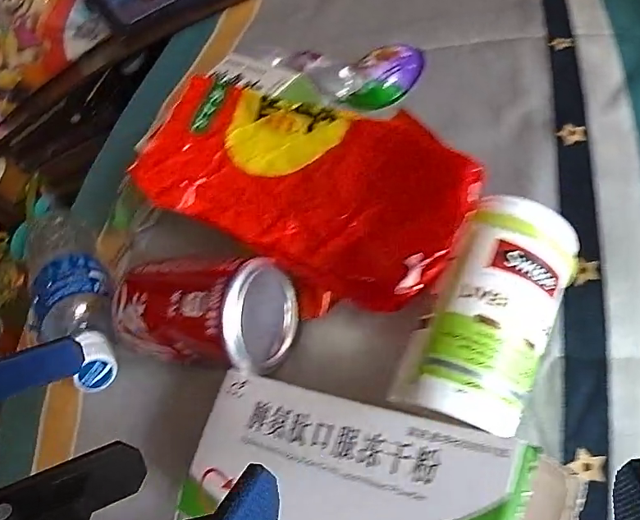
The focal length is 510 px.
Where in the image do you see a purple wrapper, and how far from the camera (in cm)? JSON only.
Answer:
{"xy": [380, 75], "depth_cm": 32.6}

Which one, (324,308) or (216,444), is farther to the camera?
(324,308)

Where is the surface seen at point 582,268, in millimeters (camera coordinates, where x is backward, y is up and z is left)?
(-207, -1, -118)

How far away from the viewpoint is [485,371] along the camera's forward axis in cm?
16.3

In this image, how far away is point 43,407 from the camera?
348 millimetres

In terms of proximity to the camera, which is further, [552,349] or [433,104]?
[433,104]

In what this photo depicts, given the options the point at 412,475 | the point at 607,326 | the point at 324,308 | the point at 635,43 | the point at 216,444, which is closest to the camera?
the point at 412,475

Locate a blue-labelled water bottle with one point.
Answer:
(67, 293)

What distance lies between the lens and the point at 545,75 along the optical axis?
285 mm

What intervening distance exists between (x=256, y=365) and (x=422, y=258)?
9.6 cm

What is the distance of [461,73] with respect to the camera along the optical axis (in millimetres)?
319

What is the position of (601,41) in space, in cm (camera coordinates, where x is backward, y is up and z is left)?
(-28.2, 15.7, -17.7)

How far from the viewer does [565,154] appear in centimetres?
24.6

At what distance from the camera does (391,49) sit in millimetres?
335

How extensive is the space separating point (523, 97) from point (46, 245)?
343 millimetres

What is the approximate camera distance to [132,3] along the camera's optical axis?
0.626 meters

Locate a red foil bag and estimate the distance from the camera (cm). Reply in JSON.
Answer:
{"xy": [307, 186], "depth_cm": 24.6}

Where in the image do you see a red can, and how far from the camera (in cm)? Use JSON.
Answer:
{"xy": [198, 309], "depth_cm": 22.7}

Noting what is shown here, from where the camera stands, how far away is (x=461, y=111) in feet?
0.981

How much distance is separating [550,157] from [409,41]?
0.175 m

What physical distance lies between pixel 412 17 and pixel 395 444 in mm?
351
